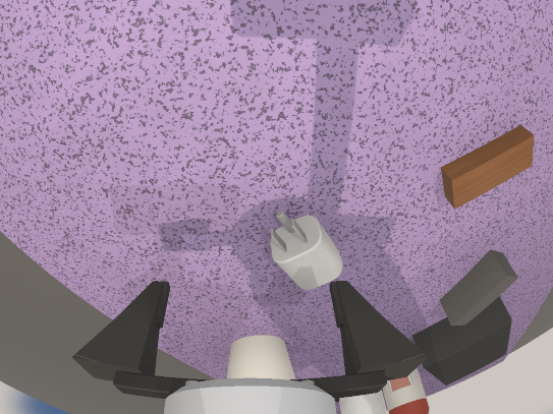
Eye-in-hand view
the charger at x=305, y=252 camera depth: 7 inches
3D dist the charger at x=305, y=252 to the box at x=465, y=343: 11 inches
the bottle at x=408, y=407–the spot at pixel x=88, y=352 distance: 14 inches
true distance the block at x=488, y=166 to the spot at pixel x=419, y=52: 3 inches
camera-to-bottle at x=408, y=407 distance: 11 inches
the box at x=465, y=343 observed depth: 11 inches
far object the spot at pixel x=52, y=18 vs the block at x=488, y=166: the block at x=488, y=166
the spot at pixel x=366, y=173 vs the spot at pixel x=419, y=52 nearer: the spot at pixel x=419, y=52
